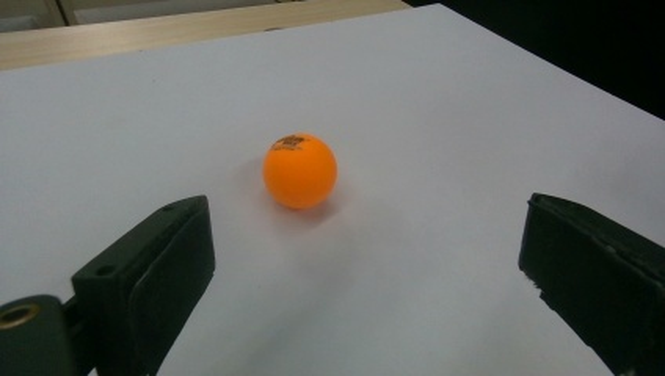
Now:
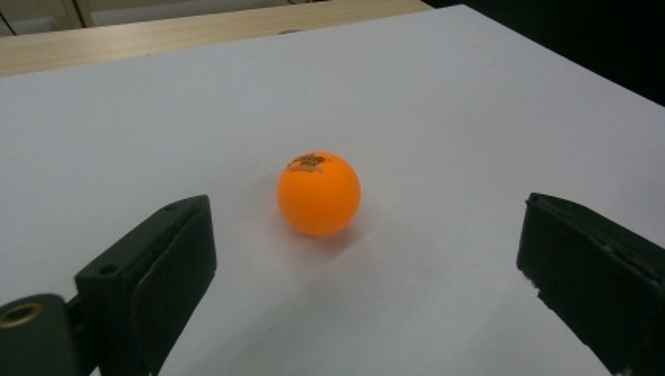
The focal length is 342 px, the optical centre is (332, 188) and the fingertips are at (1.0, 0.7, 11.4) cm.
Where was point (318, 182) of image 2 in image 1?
[298, 159]
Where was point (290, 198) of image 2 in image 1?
[274, 174]
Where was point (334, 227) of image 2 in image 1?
[314, 200]
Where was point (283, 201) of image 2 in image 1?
[268, 177]
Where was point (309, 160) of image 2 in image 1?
[291, 140]
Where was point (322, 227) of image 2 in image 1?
[302, 200]
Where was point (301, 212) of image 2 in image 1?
[284, 186]
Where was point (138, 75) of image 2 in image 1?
[132, 69]
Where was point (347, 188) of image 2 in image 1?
[324, 165]
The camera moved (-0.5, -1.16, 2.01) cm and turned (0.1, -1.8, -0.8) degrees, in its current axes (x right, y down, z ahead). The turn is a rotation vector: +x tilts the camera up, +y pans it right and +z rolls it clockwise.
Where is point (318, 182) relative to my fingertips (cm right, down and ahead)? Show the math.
Match in image 1: (298, 159)
Lens distortion: small
Corrected for the turn = (298, 159) rotated by (-0.1, 1.8, 0.8) degrees = (309, 159)
Disparity in y = 159 - 182 = -23 px
Pixels from centre = 159 - 188 = -29 px
Depth = (focal length * move down - pixels from centre * move ahead) / disparity = (342 * (-1.16) - (-29) * 2.01) / (-23) = (-396.72 - (-58.29)) / (-23) = -338.43 / (-23) = 14.7 cm
Right of the camera = (x - centre x) * depth / focal length = (318 - 332) * 14.7 / 342 = -0.6 cm
Down from the camera = (y - centre y) * depth / focal length = (182 - 188) * 14.7 / 342 = -0.3 cm
From the fingertips = (right, down, depth) - fingertips = (-0.6, -0.3, 14.7) - (1.0, 0.7, 11.4) = (-1.6, -1.0, 3.3) cm
Would closing now pinch that exact spot? no
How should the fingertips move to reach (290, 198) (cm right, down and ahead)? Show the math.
Match in image 1: (274, 174)
Lens distortion: small
Corrected for the turn = (274, 174) rotated by (-0.1, 1.8, 0.8) degrees = (285, 174)
Disparity in y = 174 - 198 = -24 px
Pixels from centre = 174 - 188 = -14 px
Depth = (focal length * move down - pixels from centre * move ahead) / disparity = (342 * (-1.16) - (-14) * 2.01) / (-24) = (-396.72 - (-28.14)) / (-24) = -368.58 / (-24) = 15.4 cm
Right of the camera = (x - centre x) * depth / focal length = (290 - 332) * 15.4 / 342 = -1.9 cm
Down from the camera = (y - centre y) * depth / focal length = (198 - 188) * 15.4 / 342 = 0.5 cm
From the fingertips = (right, down, depth) - fingertips = (-1.9, 0.5, 15.4) - (1.0, 0.7, 11.4) = (-2.9, -0.2, 4.0) cm
Would closing now pinch that exact spot? no
